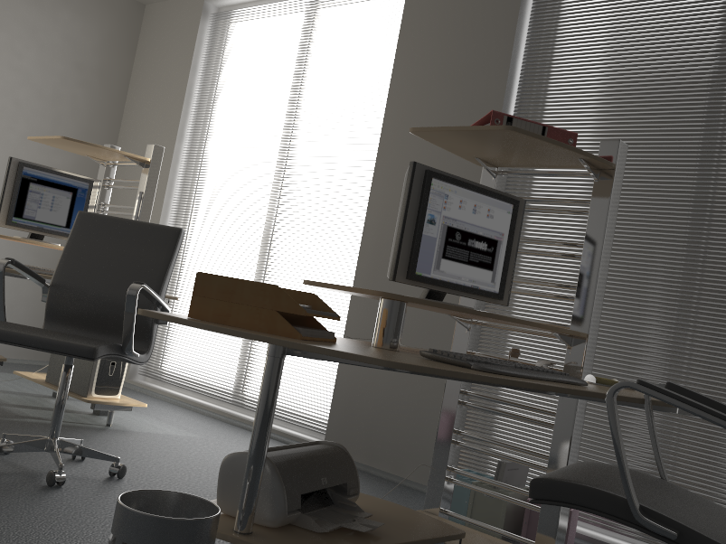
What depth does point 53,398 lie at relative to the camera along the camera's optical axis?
4819 millimetres

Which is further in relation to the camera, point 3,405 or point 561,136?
point 3,405

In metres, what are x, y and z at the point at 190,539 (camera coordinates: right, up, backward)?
(-0.33, -0.52, -1.56)

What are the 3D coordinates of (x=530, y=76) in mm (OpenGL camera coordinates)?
(863, 1010, -4111)

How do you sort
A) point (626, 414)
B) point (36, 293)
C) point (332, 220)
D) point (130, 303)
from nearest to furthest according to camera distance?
point (130, 303) < point (626, 414) < point (332, 220) < point (36, 293)

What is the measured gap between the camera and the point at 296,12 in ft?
18.3

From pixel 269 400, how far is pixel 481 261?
3.47 ft

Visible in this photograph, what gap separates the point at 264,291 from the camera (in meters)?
1.91

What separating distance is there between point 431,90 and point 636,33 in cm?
114

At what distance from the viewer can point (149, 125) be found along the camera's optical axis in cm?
622

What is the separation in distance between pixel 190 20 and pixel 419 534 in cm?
498

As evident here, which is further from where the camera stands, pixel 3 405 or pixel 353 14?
pixel 353 14

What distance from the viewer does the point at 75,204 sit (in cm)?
452

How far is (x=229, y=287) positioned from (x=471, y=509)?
1.97 meters

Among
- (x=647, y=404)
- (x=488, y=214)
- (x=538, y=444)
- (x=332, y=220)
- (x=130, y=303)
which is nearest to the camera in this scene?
(x=647, y=404)

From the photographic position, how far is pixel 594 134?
3.83 metres

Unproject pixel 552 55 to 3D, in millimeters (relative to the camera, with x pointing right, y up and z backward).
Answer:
(964, 1100, -4045)

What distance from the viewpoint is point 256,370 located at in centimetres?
526

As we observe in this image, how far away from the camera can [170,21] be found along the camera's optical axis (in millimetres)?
6266

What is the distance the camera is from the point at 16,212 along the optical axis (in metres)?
4.31

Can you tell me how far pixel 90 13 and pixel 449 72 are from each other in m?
3.30

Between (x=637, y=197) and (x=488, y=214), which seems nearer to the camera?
(x=488, y=214)

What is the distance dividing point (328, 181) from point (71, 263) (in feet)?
6.66
